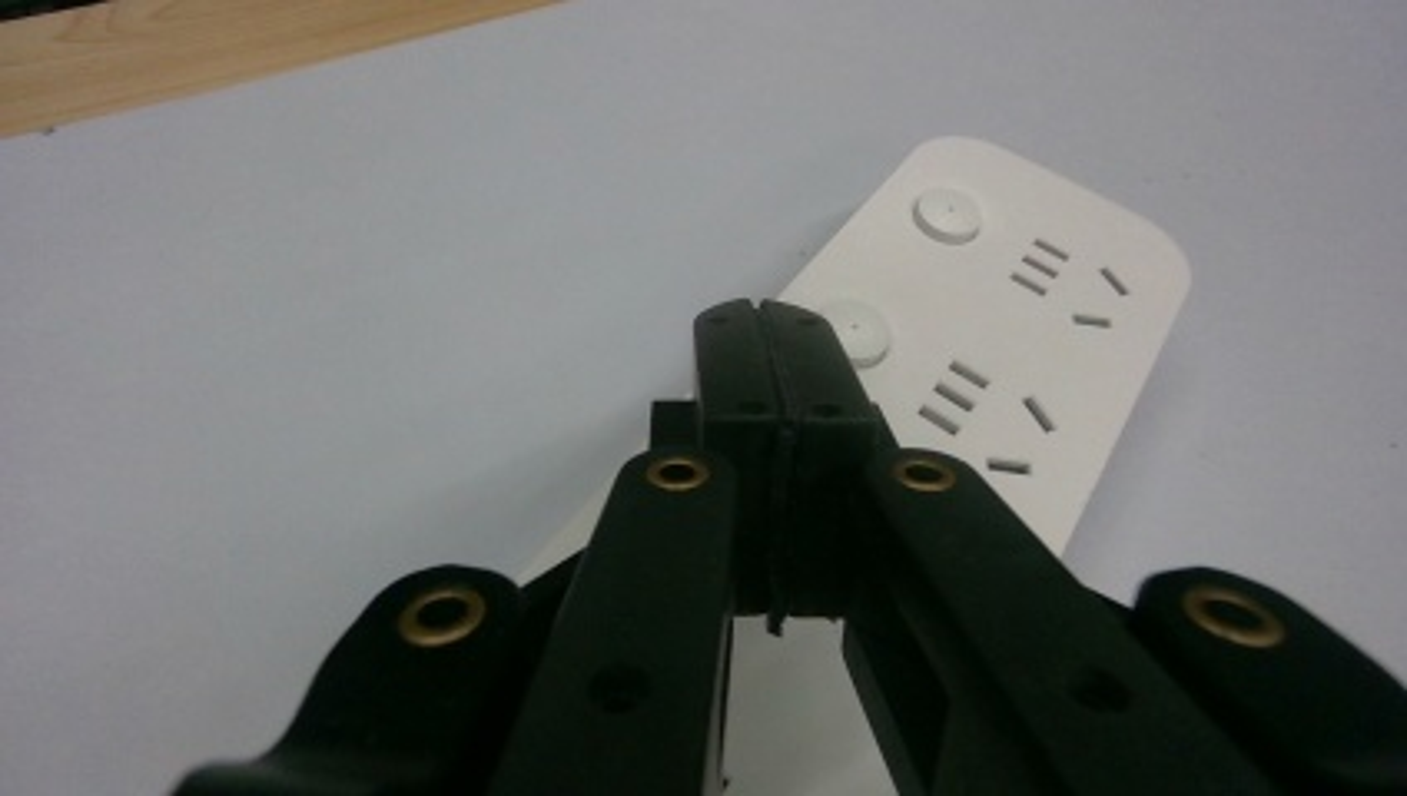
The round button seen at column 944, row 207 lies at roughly 15.7 cm from the camera.
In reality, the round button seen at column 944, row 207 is 1.5 cm wide.
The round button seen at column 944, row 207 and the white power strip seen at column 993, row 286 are 2.2 cm apart.
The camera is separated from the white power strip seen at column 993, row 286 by 14.8 cm.
